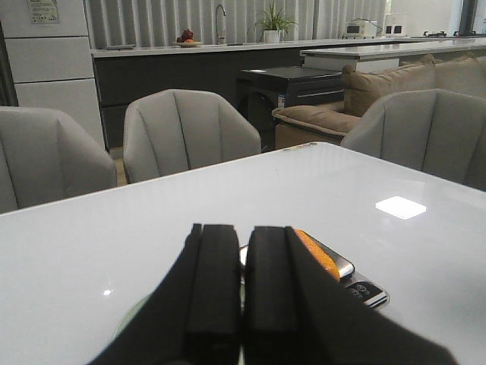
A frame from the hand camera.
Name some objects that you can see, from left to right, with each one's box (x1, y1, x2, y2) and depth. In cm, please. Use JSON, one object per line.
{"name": "gray upholstered chair", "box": [0, 106, 116, 213], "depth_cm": 105.6}
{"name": "gray upholstered chair", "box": [124, 89, 260, 182], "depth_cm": 126.8}
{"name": "brown cushion", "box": [273, 105, 360, 135], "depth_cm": 185.7}
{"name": "orange object", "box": [294, 229, 340, 281], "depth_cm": 49.6}
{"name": "gray upholstered chair", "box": [341, 89, 486, 190], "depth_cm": 118.5}

